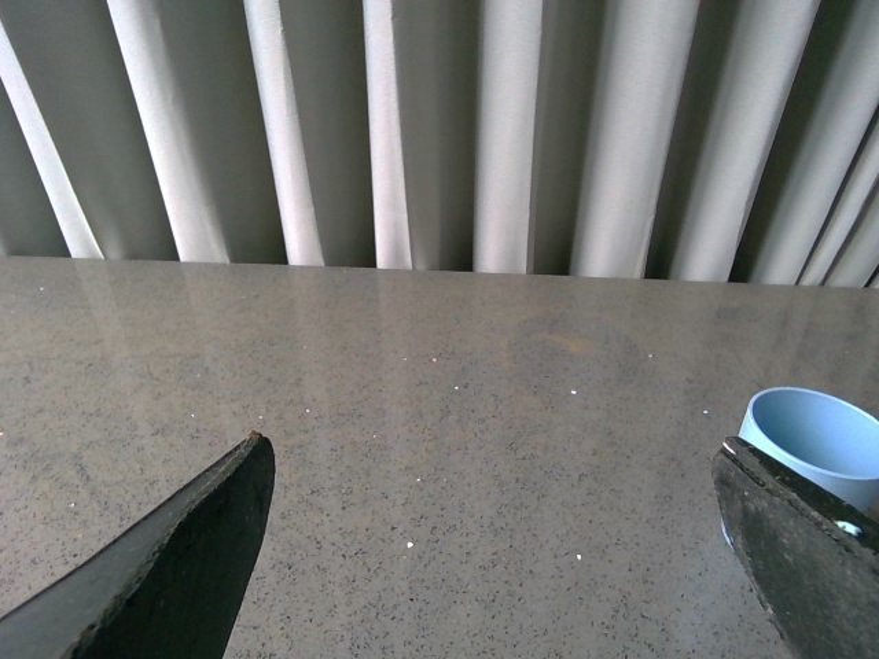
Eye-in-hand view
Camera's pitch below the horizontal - 30°
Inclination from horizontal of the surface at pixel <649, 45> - 83°
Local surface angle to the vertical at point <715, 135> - 6°
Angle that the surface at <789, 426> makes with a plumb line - 17°
